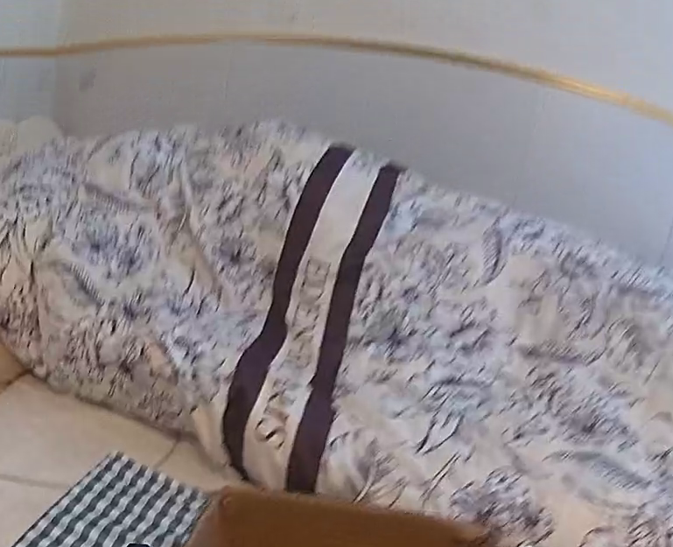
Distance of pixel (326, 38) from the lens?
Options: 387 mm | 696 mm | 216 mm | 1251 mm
1251 mm

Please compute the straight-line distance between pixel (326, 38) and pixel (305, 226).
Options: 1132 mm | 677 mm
677 mm

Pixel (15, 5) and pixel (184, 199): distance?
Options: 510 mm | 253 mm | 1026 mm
1026 mm

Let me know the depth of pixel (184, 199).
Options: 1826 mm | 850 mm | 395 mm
850 mm

